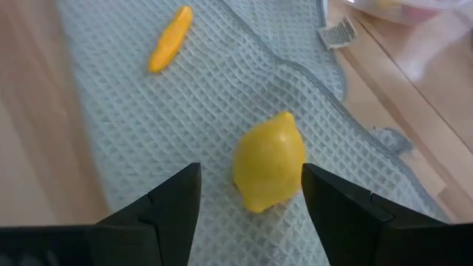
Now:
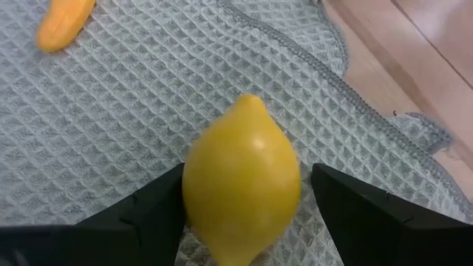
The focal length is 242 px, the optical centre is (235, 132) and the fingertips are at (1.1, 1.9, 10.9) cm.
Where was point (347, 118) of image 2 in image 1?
[342, 129]
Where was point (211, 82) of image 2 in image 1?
[252, 99]
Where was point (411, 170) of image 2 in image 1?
[384, 165]
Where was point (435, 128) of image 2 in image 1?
[401, 138]
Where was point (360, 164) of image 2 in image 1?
[349, 160]
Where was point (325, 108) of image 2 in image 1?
[327, 121]
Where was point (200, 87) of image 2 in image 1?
[245, 102]
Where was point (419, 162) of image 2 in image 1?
[390, 161]
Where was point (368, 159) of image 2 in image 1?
[355, 157]
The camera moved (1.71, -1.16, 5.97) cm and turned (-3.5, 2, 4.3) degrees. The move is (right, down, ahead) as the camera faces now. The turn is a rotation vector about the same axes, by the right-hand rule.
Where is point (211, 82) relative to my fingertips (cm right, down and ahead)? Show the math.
In image 1: (252, 99)
Lens distortion: small
Corrected for the turn = (252, 99) rotated by (3.5, -2, -4.3) degrees = (241, 83)
Shift in x = 241 − 211 = 30 px
Pixels from centre = 241 − 235 = 6 px
Depth = (focal length × move right − pixels from centre × move ahead) / shift = (242 × 1.71 − 6 × 5.97) / 30 = (413.82 − 35.82) / 30 = 378 / 30 = 12.6 cm
Right of the camera = (x − centre x) × depth / focal length = (211 − 235) × 12.6 / 242 = -1.2 cm
Down from the camera = (y − centre y) × depth / focal length = (82 − 132) × 12.6 / 242 = -2.6 cm
Offset = (right, down, depth) − fingertips = (-1.2, -2.6, 12.6) − (1.1, 1.9, 10.9) = (-2.3, -4.5, 1.7) cm
Between the fingers? no
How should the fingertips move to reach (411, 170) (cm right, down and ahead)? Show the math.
In image 1: (384, 165)
Lens distortion: small
Corrected for the turn = (384, 165) rotated by (3.5, -2, -4.3) degrees = (373, 139)
Shift in x = 373 − 411 = -38 px
Pixels from centre = 373 − 235 = 138 px
Depth = (focal length × move right − pixels from centre × move ahead) / shift = (242 × 1.71 − 138 × 5.97) / (-38) = (413.82 − 823.86) / (-38) = -410.04 / (-38) = 10.8 cm
Right of the camera = (x − centre x) × depth / focal length = (411 − 235) × 10.8 / 242 = 7.9 cm
Down from the camera = (y − centre y) × depth / focal length = (170 − 132) × 10.8 / 242 = 1.7 cm
Offset = (right, down, depth) − fingertips = (7.9, 1.7, 10.8) − (1.1, 1.9, 10.9) = (6.8, -0.2, -0.1) cm
Between the fingers? no
